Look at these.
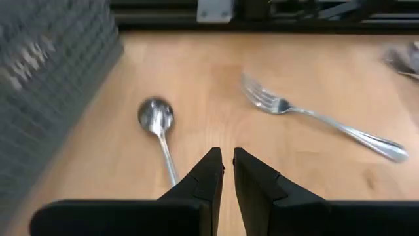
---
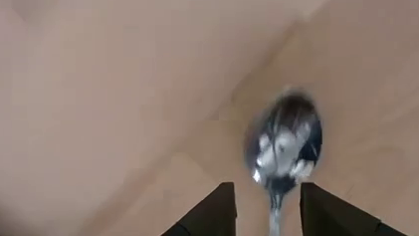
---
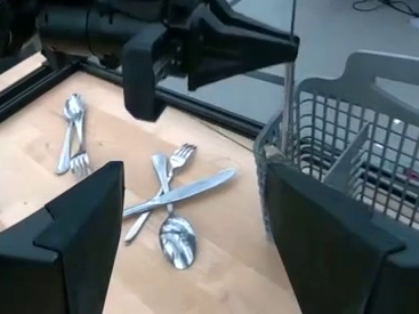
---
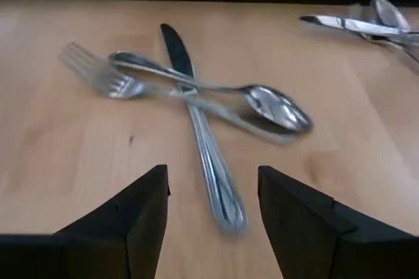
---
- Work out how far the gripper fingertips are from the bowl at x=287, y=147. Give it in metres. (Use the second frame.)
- 0.041 meters
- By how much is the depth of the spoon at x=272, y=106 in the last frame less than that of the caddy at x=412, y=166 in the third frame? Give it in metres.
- 0.077 meters
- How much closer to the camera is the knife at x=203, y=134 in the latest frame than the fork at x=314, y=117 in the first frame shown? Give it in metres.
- 0.034 meters
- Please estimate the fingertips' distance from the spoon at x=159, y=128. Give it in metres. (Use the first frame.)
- 0.143 meters
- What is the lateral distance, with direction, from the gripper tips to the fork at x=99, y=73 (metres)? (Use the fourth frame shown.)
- Left by 0.091 meters
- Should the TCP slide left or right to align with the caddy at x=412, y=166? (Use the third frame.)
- Right
